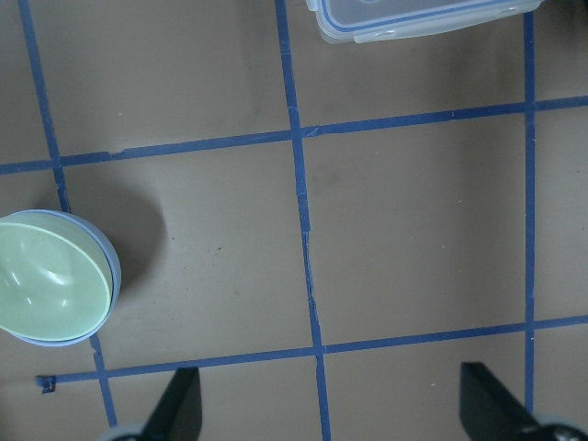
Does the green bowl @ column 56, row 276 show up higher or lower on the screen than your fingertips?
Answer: higher
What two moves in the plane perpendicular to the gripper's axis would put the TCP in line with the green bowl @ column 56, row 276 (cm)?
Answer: 25.5 to the left, then 2.9 down
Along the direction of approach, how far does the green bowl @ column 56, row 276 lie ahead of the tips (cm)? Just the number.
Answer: 27.0
